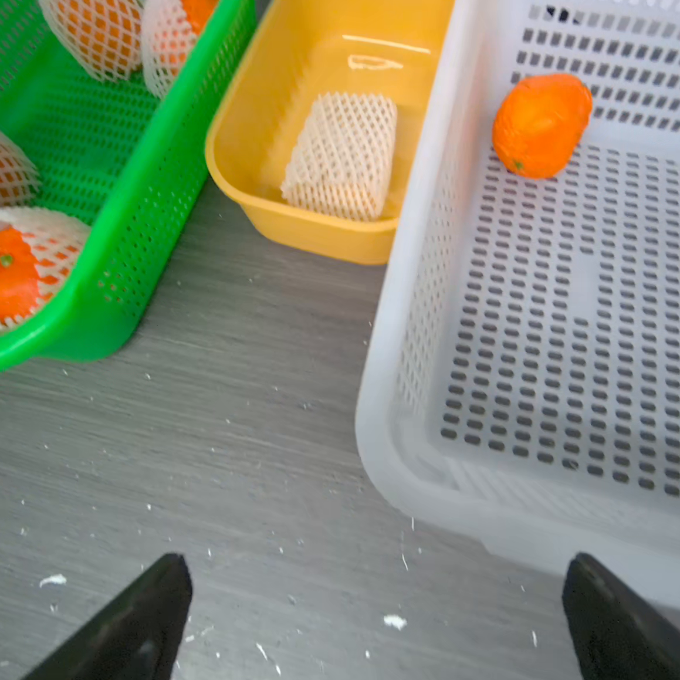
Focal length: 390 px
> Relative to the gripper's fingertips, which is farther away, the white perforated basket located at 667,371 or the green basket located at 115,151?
green basket
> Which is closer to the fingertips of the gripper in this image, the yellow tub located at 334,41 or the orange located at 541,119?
orange
